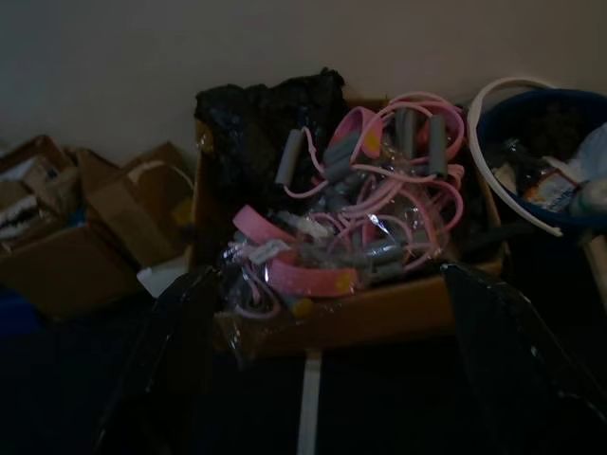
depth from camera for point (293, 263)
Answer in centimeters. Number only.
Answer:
55.4
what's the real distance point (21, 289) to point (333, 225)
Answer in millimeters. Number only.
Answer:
779
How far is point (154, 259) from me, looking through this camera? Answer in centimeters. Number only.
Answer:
90.5
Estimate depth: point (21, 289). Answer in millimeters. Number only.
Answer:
905
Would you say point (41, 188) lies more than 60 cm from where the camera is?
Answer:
Yes.
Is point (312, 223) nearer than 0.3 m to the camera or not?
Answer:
No.
